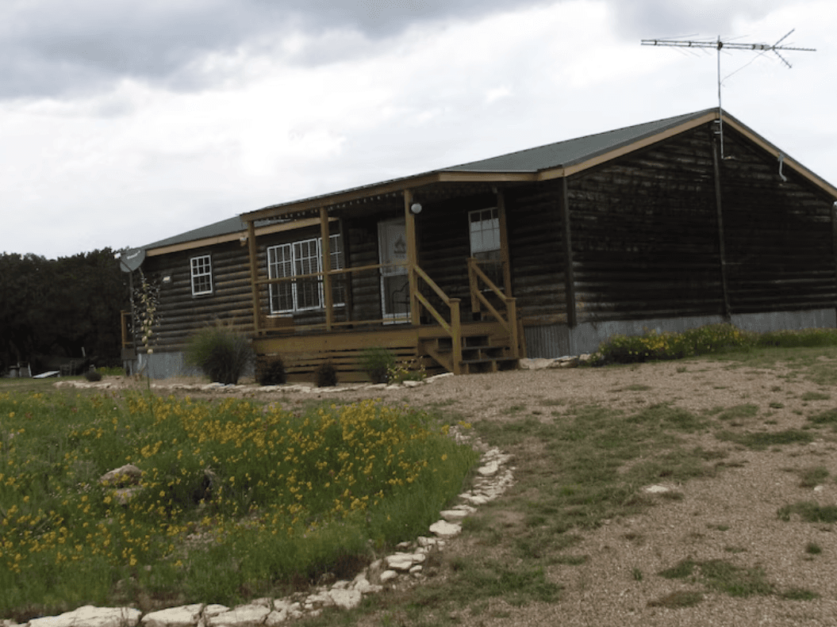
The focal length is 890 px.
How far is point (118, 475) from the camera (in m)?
7.52
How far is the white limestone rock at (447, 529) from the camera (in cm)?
605.9
